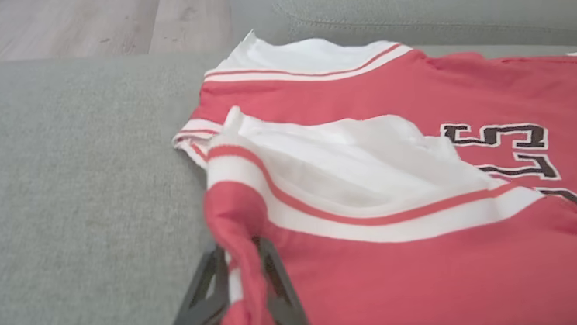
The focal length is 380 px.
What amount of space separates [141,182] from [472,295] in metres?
0.155

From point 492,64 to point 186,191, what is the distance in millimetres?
234

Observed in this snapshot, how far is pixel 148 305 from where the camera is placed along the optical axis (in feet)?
0.453

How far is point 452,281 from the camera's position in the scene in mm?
137

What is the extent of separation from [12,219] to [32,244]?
0.074ft

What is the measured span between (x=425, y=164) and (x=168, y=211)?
0.125m

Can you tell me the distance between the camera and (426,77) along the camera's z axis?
28.8 cm

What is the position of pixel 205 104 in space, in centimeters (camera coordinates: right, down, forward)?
(-5.2, -3.7, 24.2)

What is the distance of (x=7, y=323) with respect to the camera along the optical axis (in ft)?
0.412

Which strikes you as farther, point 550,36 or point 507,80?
point 550,36

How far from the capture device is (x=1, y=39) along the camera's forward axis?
116.3 cm

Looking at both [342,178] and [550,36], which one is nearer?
[342,178]

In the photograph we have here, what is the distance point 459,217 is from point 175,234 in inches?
4.78

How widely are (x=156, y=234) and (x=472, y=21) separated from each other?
54.2cm

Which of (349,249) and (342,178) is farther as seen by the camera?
(342,178)

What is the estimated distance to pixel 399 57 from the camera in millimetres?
302

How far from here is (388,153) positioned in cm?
19.9

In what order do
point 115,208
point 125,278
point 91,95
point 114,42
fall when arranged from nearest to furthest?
point 125,278, point 115,208, point 91,95, point 114,42

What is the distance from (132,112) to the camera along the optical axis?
24.3 cm

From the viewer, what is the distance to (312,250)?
5.58 inches

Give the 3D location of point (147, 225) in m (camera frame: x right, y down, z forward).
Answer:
(-0.065, 0.029, 0.168)

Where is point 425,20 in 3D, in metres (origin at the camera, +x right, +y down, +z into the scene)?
(0.176, -0.183, 0.549)

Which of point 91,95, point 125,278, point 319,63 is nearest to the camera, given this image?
point 125,278
